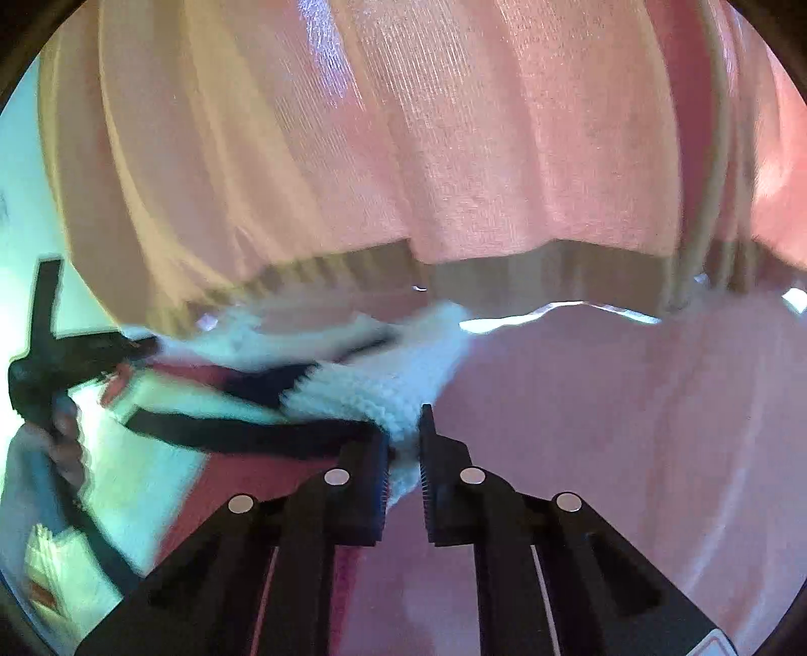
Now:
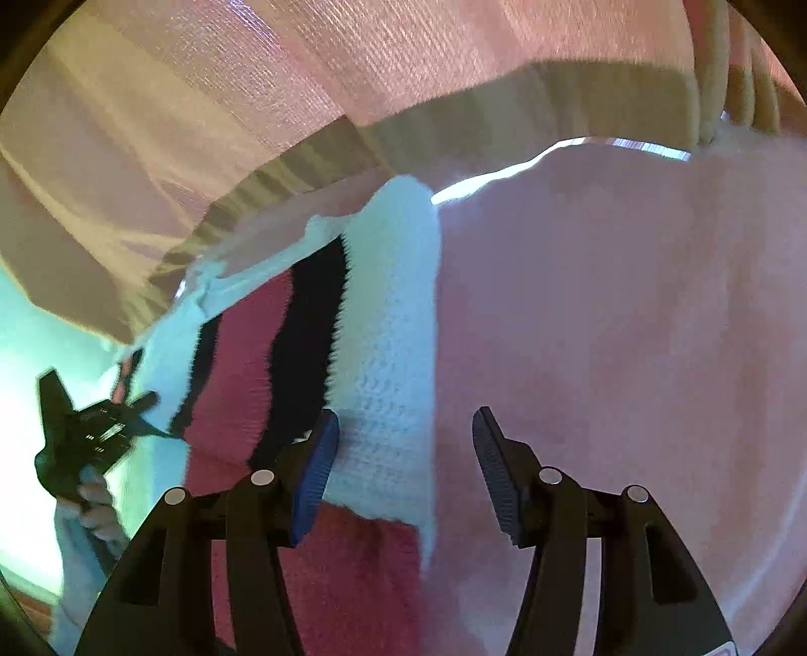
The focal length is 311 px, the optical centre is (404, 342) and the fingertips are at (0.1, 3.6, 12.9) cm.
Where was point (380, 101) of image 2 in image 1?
[441, 249]
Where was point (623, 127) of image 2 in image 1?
[611, 296]
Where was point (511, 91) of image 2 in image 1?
[535, 260]
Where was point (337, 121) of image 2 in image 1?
[399, 242]
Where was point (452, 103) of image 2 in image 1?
[490, 263]
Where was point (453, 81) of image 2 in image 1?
[495, 247]
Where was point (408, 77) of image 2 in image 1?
[466, 238]
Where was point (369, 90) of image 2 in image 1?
[436, 239]
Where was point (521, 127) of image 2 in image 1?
[535, 288]
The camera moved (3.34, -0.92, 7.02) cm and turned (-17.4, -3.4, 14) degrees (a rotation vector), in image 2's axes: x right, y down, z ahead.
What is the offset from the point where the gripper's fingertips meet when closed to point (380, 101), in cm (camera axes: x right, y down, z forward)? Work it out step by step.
Same point in image 1: (441, 249)
Lens distortion: too large to triangulate
Depth by eye ≈ 15.8 cm
Right of the camera ≈ -1.6 cm
Down from the camera ≈ -15.8 cm
Offset = (right, down, depth) − fingertips = (-1.6, -15.8, 15.8) − (0.1, 3.6, 12.9) = (-1.7, -19.4, 2.9) cm
If I closed now, would that point be between the fingertips? no
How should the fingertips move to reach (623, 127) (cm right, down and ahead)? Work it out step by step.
Same point in image 1: (611, 296)
Lens distortion: too large to triangulate
Depth by eye ≈ 14.8 cm
Right of the camera ≈ 16.6 cm
Down from the camera ≈ -16.4 cm
Offset = (right, down, depth) − fingertips = (16.6, -16.4, 14.8) − (0.1, 3.6, 12.9) = (16.5, -20.0, 1.9) cm
If I closed now, would that point be between the fingertips? no
